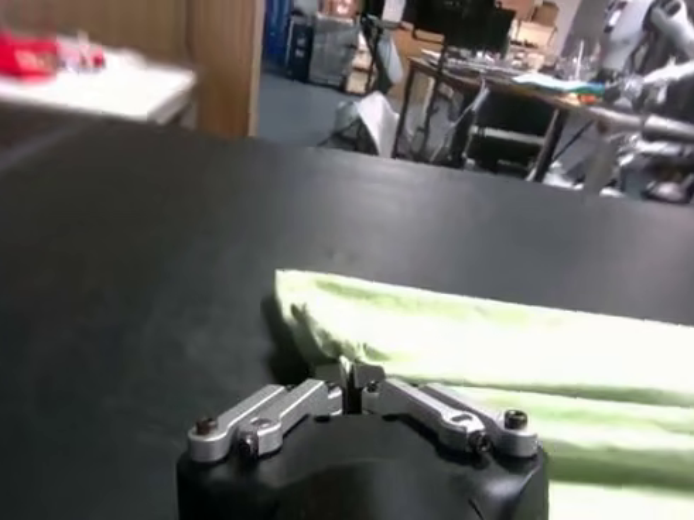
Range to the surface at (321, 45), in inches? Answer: I'd estimate 229.9 in.
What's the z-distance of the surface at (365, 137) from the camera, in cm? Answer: The surface at (365, 137) sits about 352.9 cm away.
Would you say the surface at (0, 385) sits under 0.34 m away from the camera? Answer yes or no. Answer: yes
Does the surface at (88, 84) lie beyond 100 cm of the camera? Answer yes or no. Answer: no
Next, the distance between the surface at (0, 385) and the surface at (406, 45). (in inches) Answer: Somewhere around 163.9 in.
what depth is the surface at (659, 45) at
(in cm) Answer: That's 246.5 cm.
